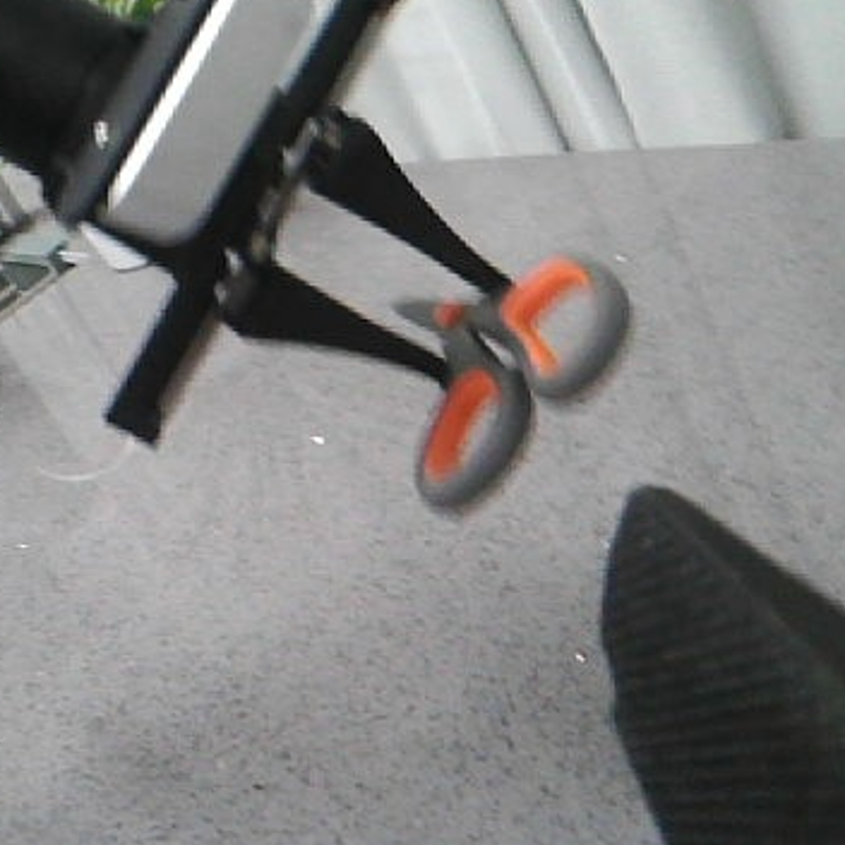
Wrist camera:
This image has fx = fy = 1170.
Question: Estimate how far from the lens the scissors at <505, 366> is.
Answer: About 33.7 centimetres

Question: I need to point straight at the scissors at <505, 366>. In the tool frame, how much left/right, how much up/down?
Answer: Right by 6.7 centimetres, down by 7.4 centimetres

